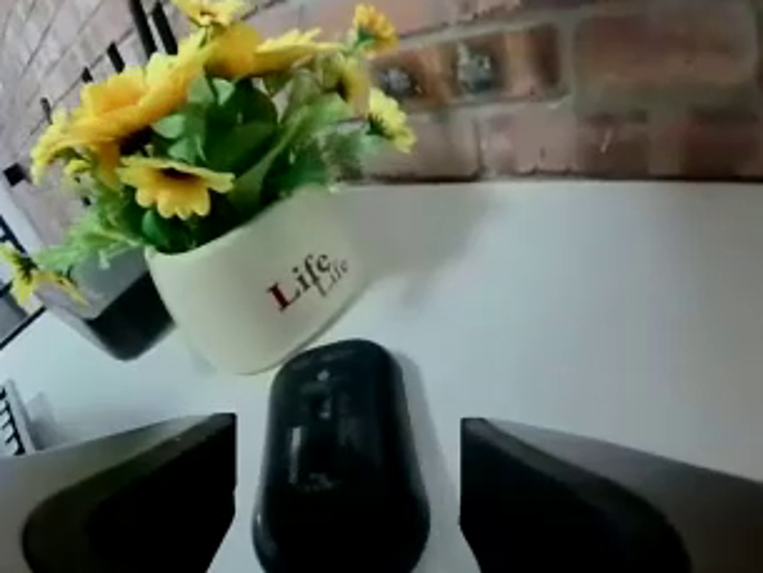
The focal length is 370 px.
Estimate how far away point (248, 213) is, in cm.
17.8
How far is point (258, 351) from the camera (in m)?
0.191
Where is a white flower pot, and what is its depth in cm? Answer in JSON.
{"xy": [266, 289], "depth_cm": 18.4}
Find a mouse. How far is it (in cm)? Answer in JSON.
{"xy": [341, 481], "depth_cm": 10.8}
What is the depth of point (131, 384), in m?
0.224
